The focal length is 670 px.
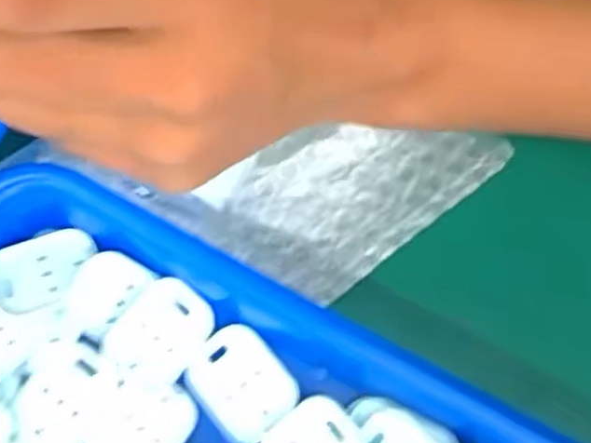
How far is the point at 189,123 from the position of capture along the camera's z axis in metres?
0.158

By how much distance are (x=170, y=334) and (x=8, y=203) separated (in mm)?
77

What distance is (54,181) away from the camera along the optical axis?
244mm

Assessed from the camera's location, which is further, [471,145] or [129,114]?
[471,145]

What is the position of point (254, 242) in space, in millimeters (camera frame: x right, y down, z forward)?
(-16, 8, 268)

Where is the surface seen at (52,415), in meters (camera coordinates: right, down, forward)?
(-0.087, 0.070, 0.238)

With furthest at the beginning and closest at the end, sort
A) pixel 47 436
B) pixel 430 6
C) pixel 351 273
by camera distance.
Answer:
pixel 351 273
pixel 47 436
pixel 430 6

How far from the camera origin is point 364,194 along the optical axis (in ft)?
0.897

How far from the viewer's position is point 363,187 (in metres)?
0.274

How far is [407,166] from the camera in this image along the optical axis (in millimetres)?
279

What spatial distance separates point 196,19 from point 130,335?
0.141 meters

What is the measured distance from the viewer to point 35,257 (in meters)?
0.245

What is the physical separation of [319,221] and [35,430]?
0.430 ft

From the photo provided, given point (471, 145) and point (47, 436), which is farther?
point (471, 145)

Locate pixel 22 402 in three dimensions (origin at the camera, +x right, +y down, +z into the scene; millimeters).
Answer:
(-98, 65, 236)

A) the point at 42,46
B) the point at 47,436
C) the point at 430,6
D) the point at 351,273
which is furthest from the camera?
the point at 351,273

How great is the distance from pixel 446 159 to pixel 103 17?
0.183m

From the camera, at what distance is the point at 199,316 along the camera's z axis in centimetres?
25.1

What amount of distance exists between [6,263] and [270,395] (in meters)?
0.109

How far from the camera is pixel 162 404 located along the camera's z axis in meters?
0.247

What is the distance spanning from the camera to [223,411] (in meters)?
0.247

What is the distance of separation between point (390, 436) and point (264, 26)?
157 mm

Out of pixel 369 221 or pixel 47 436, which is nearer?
pixel 47 436
